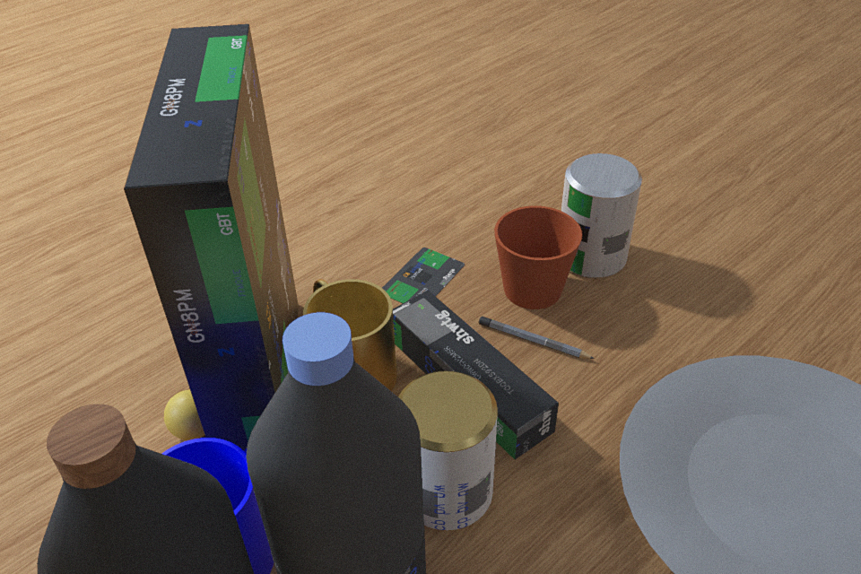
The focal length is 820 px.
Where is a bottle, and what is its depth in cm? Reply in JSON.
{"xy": [336, 463], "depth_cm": 37.5}
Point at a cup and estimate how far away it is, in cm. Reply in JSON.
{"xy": [536, 241], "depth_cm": 83.7}
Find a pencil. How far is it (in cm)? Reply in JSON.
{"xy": [534, 338], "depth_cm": 77.8}
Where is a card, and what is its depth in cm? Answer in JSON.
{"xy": [422, 275], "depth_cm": 85.6}
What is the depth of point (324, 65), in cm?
120.5
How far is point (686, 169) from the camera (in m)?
0.99
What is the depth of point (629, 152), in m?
1.02
